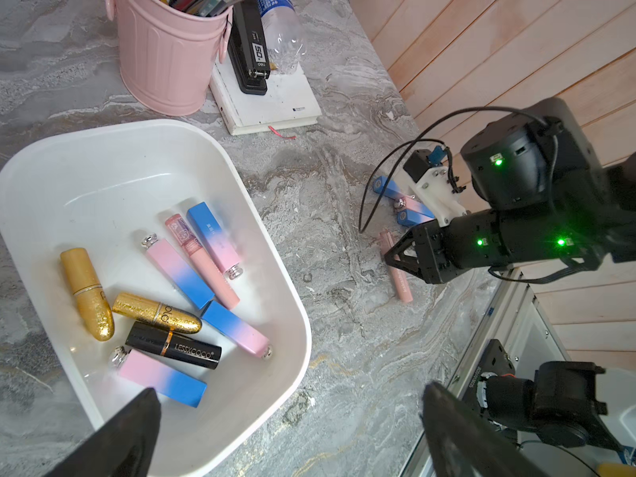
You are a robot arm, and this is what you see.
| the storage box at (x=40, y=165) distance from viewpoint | 18.8 cm |
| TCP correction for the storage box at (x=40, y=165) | 17.7 cm to the left; 4.9 cm up |
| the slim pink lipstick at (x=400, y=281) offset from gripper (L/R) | 16.1 cm to the right |
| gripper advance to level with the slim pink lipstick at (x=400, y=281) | 26.8 cm |
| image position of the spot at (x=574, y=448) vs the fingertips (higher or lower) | lower |
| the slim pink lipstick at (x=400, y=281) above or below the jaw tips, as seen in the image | above |
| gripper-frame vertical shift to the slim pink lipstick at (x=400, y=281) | 13.8 cm down |
